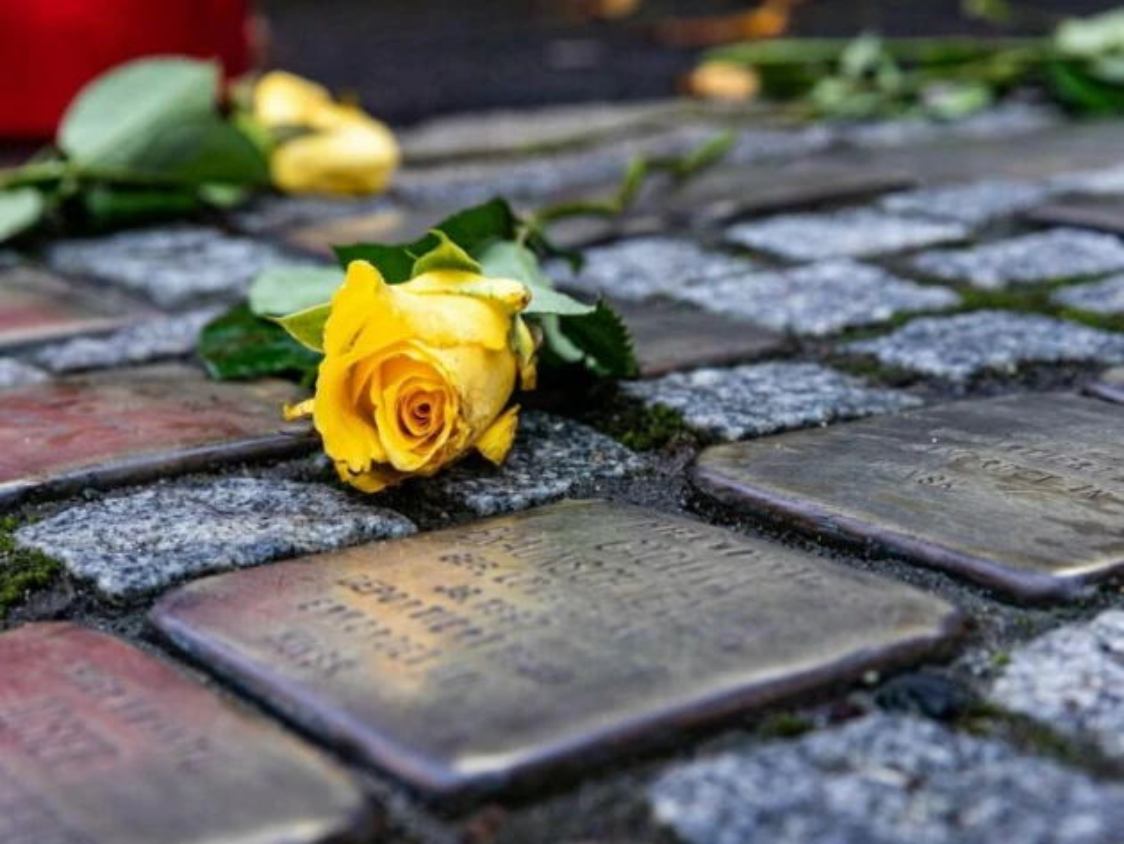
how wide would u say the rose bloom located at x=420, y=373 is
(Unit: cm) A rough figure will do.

Around 5 centimetres

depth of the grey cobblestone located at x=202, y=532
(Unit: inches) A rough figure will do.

Around 21 inches

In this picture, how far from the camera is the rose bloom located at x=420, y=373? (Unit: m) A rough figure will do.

Around 0.53 metres

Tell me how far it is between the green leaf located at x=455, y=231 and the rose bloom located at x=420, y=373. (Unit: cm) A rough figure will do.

Around 10 centimetres

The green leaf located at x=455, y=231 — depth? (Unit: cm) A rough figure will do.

Around 63 centimetres

